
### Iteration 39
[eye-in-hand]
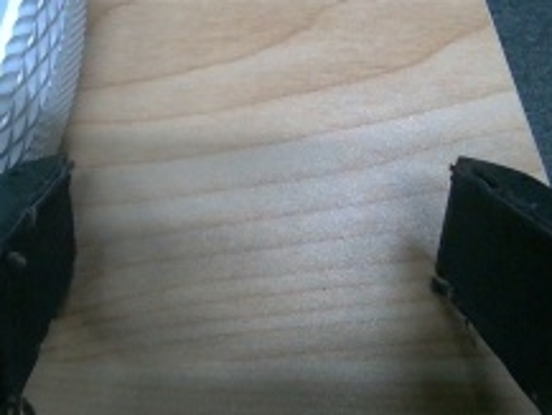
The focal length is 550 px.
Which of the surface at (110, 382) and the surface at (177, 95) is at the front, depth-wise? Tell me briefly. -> The surface at (110, 382), by the look of it.
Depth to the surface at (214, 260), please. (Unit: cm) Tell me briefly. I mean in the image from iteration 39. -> I'd say 10.8cm.

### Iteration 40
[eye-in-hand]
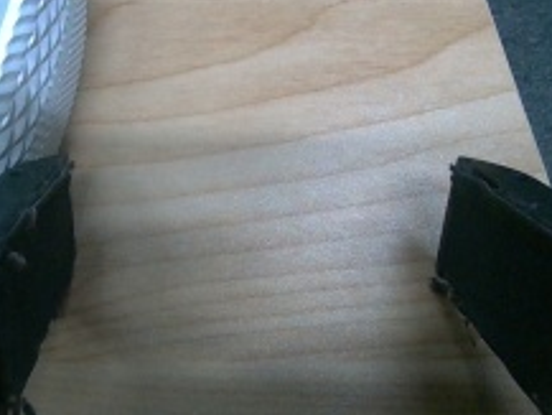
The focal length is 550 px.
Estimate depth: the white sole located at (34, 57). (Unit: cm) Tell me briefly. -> It's roughly 9.4cm from the lens.
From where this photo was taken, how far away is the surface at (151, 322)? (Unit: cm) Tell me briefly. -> 10.2cm from the camera.
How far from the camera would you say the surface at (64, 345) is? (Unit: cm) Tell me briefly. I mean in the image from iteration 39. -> I'd say 9.8cm.
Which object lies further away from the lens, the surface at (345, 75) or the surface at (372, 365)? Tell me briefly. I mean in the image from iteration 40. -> It's the surface at (345, 75).
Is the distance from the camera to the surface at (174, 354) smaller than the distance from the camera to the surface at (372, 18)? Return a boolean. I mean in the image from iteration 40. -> true
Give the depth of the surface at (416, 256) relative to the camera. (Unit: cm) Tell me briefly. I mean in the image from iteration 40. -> 11.4cm from the camera.
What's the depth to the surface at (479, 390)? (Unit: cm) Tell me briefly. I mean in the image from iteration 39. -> I'd say 10.6cm.
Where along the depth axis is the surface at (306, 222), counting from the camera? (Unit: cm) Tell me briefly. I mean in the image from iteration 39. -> Around 11.4cm.
